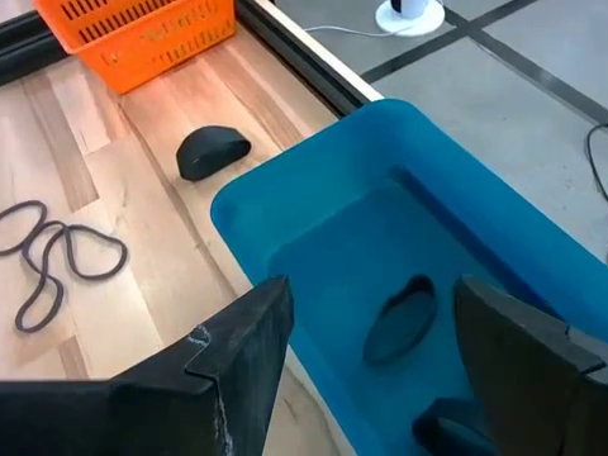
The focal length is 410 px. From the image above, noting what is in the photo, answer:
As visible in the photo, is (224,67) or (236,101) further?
(224,67)

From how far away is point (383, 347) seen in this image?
0.219 metres

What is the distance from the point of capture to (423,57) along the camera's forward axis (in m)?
1.590

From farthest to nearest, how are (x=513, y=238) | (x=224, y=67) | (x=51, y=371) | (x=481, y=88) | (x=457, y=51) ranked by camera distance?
(x=457, y=51) > (x=481, y=88) > (x=224, y=67) > (x=51, y=371) > (x=513, y=238)

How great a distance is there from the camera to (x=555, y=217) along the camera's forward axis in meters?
1.145

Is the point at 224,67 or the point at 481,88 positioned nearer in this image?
the point at 224,67

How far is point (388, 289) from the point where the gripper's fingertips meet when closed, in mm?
136

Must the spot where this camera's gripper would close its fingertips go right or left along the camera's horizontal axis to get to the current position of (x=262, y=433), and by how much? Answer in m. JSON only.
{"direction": "left", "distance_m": 0.028}

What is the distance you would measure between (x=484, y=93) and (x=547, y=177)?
0.418 meters

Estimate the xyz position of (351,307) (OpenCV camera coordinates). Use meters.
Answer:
(0.028, 0.046, 0.240)

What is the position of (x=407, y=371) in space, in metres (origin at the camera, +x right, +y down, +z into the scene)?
(0.055, 0.076, 0.216)

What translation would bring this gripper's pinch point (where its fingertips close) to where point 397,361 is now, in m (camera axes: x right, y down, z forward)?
(0.030, 0.055, 0.112)

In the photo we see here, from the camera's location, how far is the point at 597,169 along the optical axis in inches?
47.31

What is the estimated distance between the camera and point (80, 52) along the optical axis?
33.4cm

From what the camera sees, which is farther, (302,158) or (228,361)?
(302,158)

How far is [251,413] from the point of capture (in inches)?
2.93

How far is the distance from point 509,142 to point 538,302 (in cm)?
127.9

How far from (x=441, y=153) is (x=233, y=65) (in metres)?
0.236

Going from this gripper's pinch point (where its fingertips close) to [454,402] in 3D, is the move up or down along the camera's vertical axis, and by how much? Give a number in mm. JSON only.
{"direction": "down", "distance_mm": 67}

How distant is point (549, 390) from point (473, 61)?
1734mm

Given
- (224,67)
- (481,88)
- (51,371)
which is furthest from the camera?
(481,88)

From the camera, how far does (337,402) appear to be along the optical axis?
201 mm

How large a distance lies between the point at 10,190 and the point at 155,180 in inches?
4.67

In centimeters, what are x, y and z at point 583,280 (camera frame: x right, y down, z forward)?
(12.4, 2.3, 17.2)

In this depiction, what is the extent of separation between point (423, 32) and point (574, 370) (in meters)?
1.871

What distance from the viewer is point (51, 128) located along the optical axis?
37.3 cm

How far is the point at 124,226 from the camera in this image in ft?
0.990
